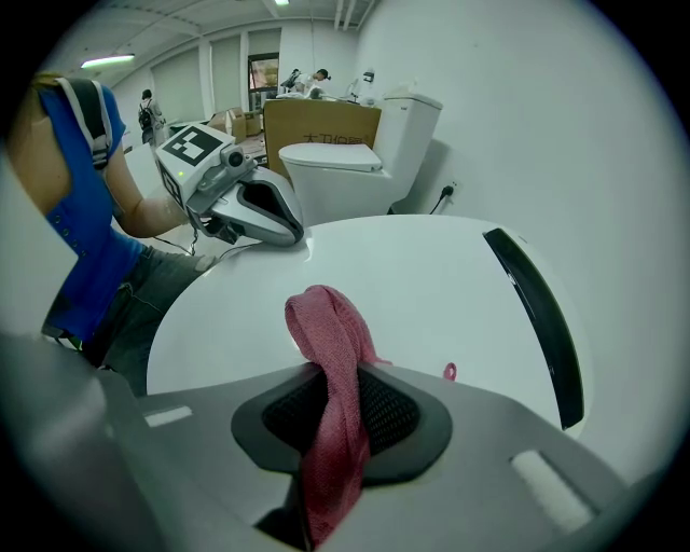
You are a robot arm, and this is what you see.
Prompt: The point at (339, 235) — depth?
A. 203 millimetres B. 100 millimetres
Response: A

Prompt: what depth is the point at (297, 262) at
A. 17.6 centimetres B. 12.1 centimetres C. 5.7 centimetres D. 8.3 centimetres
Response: A

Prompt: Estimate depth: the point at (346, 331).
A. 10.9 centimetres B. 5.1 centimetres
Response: A

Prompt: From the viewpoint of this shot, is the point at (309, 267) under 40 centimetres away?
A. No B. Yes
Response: B

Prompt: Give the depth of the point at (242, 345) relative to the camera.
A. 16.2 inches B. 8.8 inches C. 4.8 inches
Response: C

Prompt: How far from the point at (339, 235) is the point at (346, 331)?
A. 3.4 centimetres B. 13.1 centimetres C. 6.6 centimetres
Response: B

